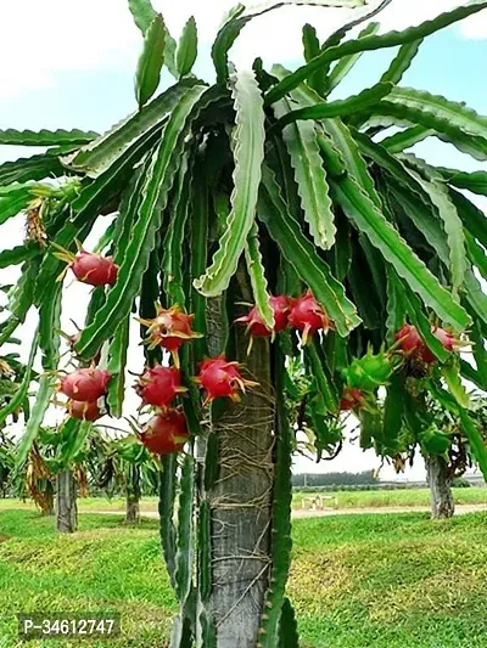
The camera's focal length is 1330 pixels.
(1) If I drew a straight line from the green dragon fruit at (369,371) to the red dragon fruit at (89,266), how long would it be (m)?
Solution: 0.64m
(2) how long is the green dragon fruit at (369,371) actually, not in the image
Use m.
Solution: 0.11m
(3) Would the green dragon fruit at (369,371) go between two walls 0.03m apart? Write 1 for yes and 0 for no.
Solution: 0
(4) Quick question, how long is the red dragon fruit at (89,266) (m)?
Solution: 0.14m
